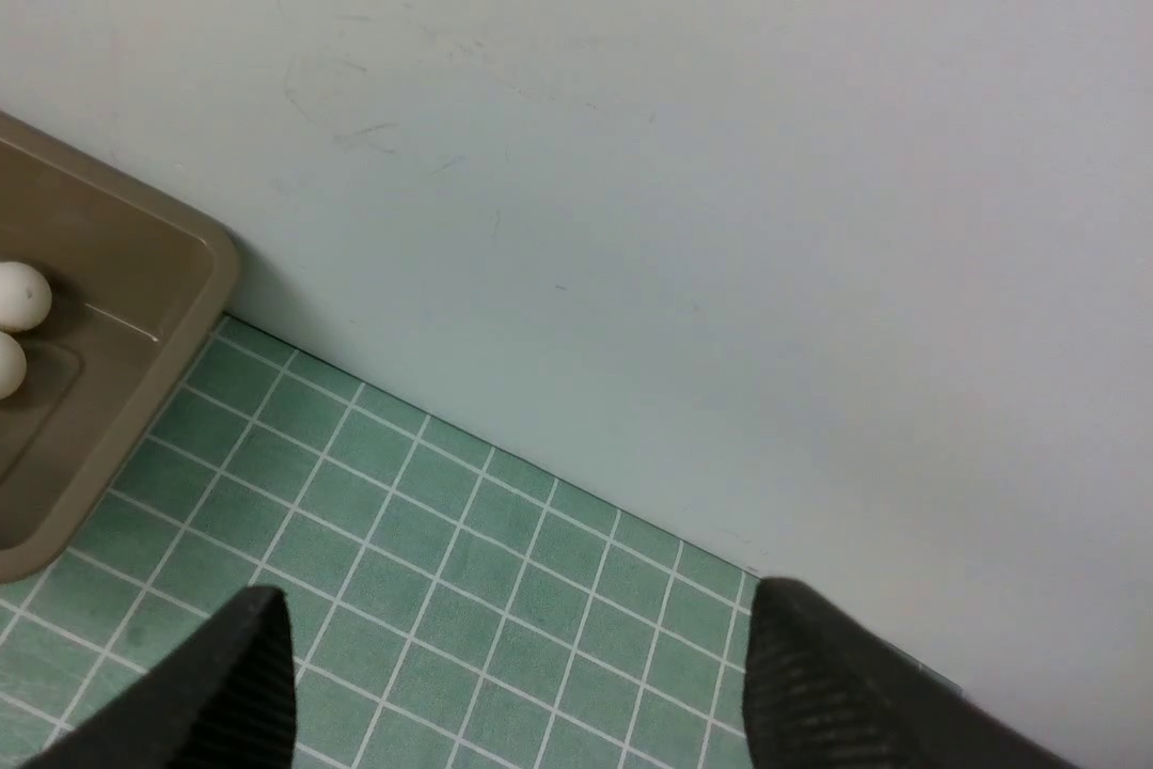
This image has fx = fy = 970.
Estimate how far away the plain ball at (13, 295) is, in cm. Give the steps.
Physical size ≈ 3.9 cm
Endpoints: (2, 263), (25, 330)
Apparent size = √((25 − 2)² + (330 − 263)²) = 71 px
Depth = focal length × physical size ÷ apparent size = 970 × 3.9 ÷ 71 = 53.3 cm
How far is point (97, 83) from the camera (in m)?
0.499
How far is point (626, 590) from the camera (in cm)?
62.4
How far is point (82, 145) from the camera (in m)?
0.544
